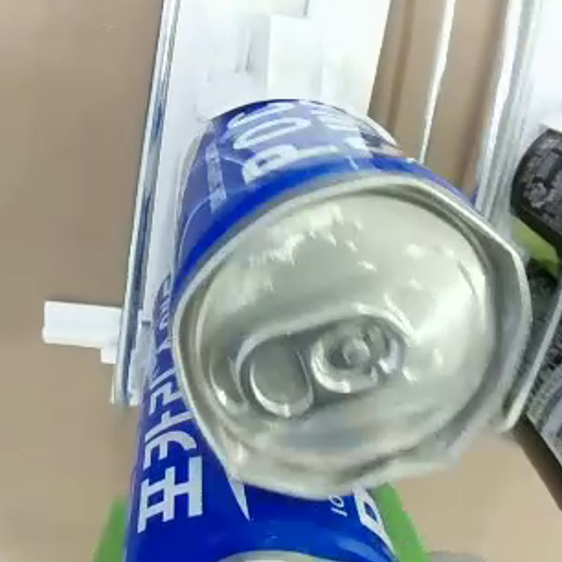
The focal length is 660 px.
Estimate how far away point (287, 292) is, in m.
0.086
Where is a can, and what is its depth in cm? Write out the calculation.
Pixel: (349, 303)
Endpoints: (173, 299), (526, 299)
Apparent span = 526 - 173 = 353 px
Actual span ~ 4.9 cm
Distance from the camera = focal length * actual span / apparent span = 660 * 4.9 / 353 = 9.2 cm
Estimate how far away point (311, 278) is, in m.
0.086
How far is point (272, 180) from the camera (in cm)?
8.7
